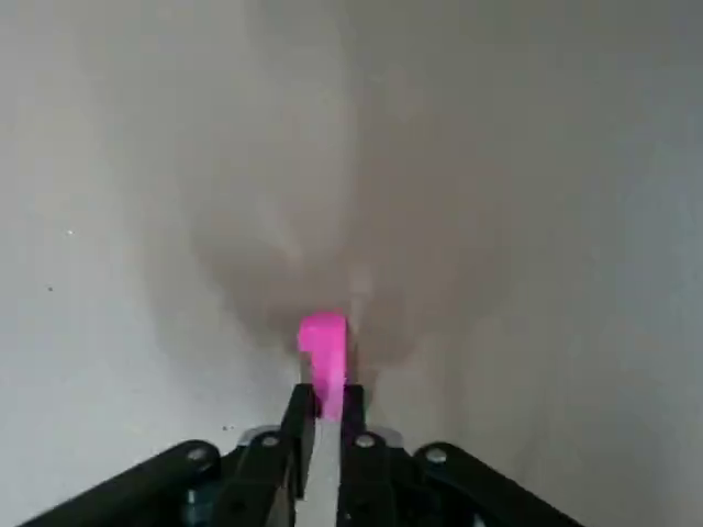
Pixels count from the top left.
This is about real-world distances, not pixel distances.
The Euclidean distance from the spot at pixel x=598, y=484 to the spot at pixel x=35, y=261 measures 23.0 cm.
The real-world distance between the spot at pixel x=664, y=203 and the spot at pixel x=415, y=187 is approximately 8.2 cm.
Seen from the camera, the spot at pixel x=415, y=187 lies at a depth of 14.1 cm.
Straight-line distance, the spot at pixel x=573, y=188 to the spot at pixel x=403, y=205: 5.6 cm.
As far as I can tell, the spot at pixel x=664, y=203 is 13.9 cm from the camera.
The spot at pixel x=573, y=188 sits 13.9 cm from the camera.
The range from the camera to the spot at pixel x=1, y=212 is 14.8 cm.
